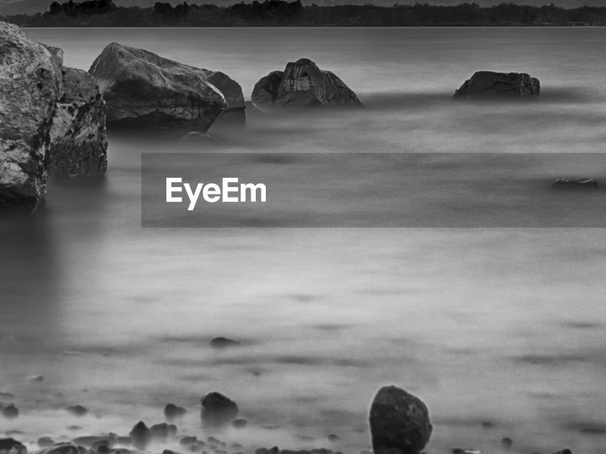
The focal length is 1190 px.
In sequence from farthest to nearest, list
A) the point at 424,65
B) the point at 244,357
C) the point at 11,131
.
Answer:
1. the point at 424,65
2. the point at 11,131
3. the point at 244,357

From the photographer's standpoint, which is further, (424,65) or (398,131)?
(424,65)

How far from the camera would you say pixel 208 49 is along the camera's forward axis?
76547 mm

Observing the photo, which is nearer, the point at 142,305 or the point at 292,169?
the point at 142,305

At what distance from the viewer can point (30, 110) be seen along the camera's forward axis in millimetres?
13828

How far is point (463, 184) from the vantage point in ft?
60.7

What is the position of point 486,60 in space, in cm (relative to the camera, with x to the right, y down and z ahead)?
(1014, -920, 6538)

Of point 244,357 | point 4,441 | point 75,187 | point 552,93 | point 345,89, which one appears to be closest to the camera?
point 4,441

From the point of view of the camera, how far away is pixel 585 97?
3734 centimetres

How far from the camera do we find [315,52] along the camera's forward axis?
77.1 m

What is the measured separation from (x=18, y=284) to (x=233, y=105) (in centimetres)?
1586

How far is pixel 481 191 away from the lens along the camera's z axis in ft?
57.9

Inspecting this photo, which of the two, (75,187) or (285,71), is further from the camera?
(285,71)

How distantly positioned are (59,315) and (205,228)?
4.44 metres

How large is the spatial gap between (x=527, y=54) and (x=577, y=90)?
3262cm

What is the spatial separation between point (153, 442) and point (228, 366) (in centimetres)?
155

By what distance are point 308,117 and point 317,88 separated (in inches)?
91.2

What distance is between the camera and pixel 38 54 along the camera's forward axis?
1414cm

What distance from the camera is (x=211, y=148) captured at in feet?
71.9

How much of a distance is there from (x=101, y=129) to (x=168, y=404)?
10.4m

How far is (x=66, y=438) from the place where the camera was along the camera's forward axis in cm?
663

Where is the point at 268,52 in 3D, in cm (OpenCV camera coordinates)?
(-212, -1085, 7344)

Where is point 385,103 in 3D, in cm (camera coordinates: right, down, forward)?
(240, -357, 3441)
